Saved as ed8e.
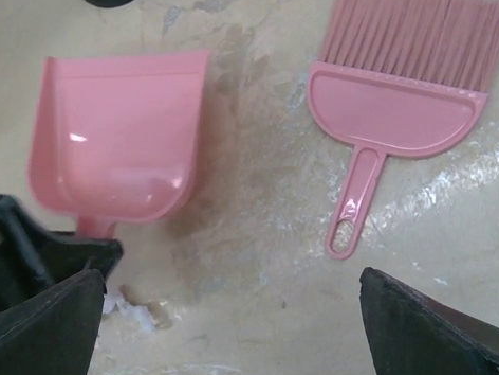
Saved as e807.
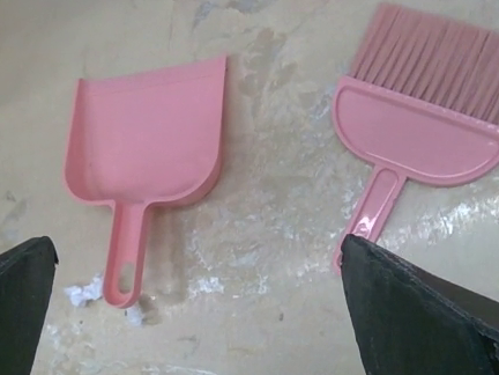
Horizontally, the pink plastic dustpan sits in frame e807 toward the left.
